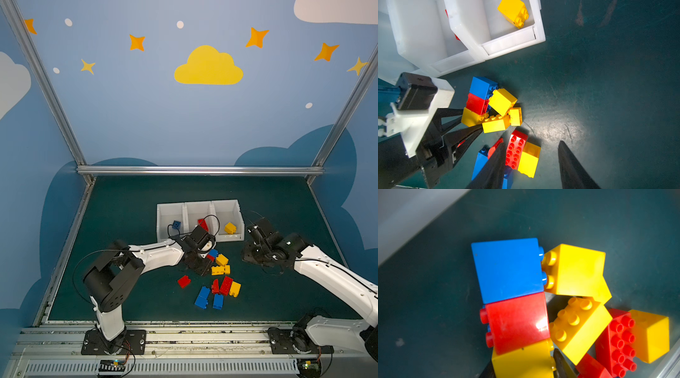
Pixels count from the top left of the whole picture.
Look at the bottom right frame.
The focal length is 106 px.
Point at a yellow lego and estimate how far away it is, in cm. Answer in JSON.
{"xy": [521, 362], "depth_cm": 7.1}
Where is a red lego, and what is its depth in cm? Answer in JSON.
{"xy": [517, 321], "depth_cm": 6.8}
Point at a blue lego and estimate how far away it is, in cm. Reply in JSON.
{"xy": [508, 269], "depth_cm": 6.4}
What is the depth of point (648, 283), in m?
0.14
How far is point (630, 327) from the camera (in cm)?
11.3
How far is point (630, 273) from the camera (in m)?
0.13
